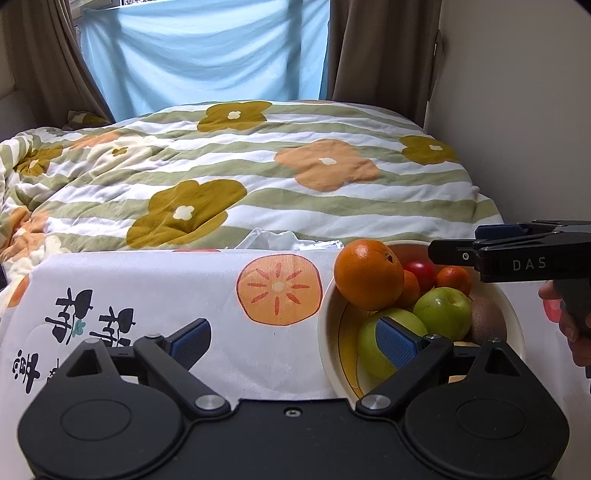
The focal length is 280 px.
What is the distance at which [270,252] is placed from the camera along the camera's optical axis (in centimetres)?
30.5

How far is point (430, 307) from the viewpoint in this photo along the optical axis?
7.95 inches

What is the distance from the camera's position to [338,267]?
8.27 inches

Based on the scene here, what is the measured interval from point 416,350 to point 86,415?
0.368 ft

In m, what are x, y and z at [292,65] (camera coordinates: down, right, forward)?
(-0.912, -0.014, 1.261)

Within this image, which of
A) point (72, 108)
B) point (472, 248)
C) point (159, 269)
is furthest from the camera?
point (72, 108)

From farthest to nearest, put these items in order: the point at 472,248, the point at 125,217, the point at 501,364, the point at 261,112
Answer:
the point at 261,112, the point at 125,217, the point at 472,248, the point at 501,364

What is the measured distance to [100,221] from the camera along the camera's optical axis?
0.62m

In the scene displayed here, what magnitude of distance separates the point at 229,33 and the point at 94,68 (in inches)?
30.81

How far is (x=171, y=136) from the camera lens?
0.92m

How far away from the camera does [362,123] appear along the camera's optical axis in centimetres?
98.1

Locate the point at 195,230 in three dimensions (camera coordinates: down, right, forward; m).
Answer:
(-0.023, -0.222, 0.597)

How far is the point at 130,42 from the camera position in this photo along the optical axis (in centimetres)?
99.8

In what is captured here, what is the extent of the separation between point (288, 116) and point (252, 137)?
19.4 centimetres

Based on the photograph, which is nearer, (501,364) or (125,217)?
(501,364)

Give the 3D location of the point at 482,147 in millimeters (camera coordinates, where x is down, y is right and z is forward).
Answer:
(-373, 724, 876)

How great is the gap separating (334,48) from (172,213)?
1099 millimetres

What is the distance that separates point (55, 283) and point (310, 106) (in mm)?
1044

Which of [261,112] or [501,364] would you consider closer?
[501,364]

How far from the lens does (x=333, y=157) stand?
0.80 m

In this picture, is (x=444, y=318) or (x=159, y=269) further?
(x=159, y=269)

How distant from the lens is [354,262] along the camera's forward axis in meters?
0.20

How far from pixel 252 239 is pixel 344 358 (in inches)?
10.53
